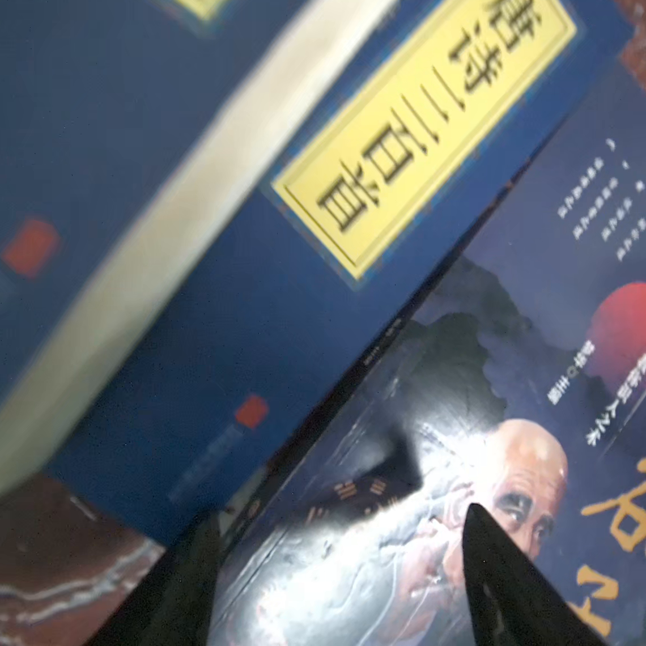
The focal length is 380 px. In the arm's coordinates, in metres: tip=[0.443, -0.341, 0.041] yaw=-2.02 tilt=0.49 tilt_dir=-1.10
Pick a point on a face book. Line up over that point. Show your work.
Face book: pixel (562, 379)
Going straight down, the gripper lands at: (337, 510)
Gap right in the image ≈ 0.070 m
Gap up in the image ≈ 0.027 m
Image right, in the arm's axes = (cos(yaw), sin(yaw)) = (cos(-2.02), sin(-2.02)) = (-0.434, -0.901)
Image up, in the arm's axes = (-sin(yaw), cos(yaw)) = (0.901, -0.434)
Move = gap right × image right + gap up × image up = 0.070 × (-0.434, -0.901) + 0.027 × (0.901, -0.434) = (-0.006, -0.075) m
Target = tip + move = (0.443, -0.341) + (-0.006, -0.075) = (0.437, -0.416) m
Length of the move = √((-0.006)² + (-0.075)²) = 0.075 m
Lined up before the move (within 0.02 m)? 0.075 ≥ 0.02, so no
